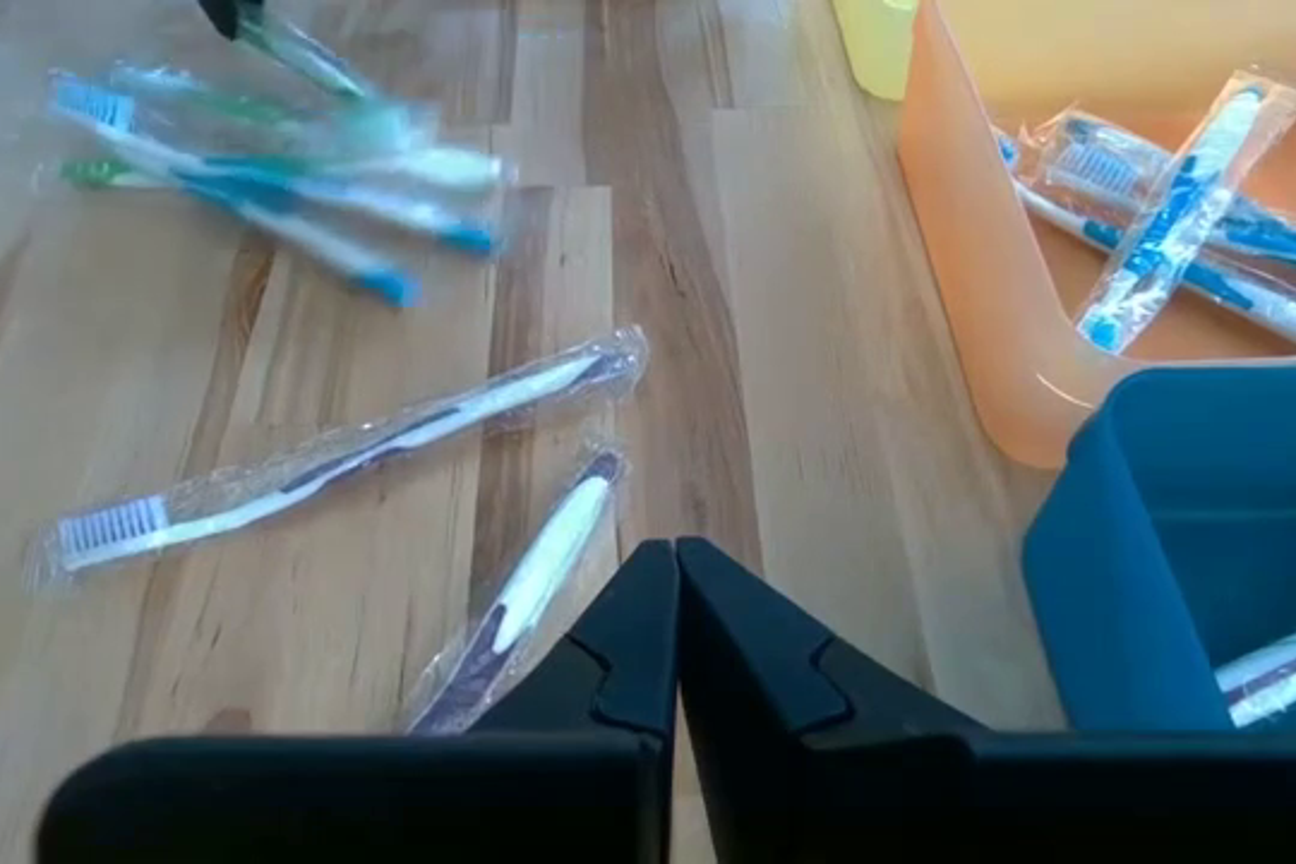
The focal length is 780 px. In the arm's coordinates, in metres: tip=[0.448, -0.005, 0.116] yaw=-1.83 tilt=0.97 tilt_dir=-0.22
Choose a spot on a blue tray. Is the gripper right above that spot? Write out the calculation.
Blue tray: at (1196, 538)
Going straight down, the gripper lands at: (671, 752)
Offset right in the picture: about 0.159 m
Offset up in the picture: about 0.060 m
Picture right, in the arm's axes = (cos(yaw), sin(yaw)) = (cos(-1.83), sin(-1.83)) = (-0.256, -0.967)
Picture up, in the arm's axes = (-sin(yaw), cos(yaw)) = (0.967, -0.256)
Move = offset right * picture right + offset up * picture up = 0.159 * (-0.256, -0.967) + 0.060 * (0.967, -0.256) = (0.017, -0.169) m
Goal = tip + move = (0.448, -0.005) + (0.017, -0.169) = (0.465, -0.174) m
Distance to move = sqrt(0.017^2 + (-0.169)^2) = 0.170 m
Lined up (within 0.02 m)? 0.170 >= 0.02, so no
